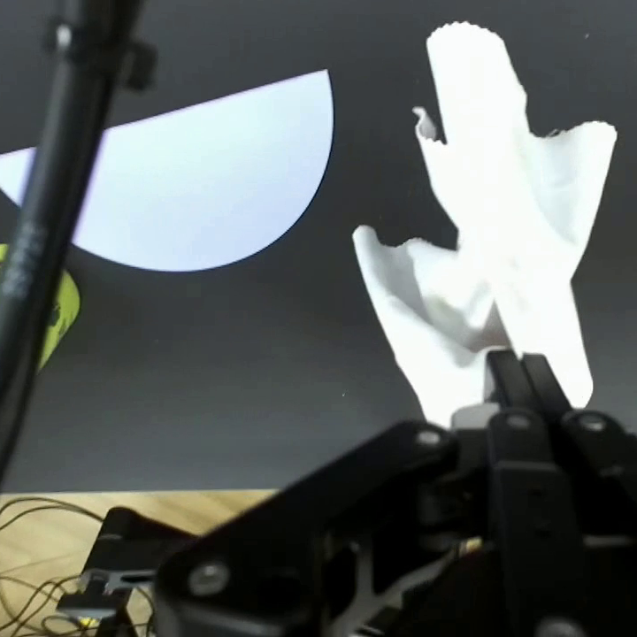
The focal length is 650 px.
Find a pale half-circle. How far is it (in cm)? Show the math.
Location: (208, 173)
Opposite edges: (187, 107), (229, 263)
Apparent size = √((229 - 187)² + (263 - 107)²) = 162 px
Physical size ≈ 12.1 cm
Depth = focal length × physical size / apparent size = 650 × 12.1 / 162 = 48.5 cm
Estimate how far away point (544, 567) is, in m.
0.08
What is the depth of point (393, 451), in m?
0.12
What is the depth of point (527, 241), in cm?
18.1
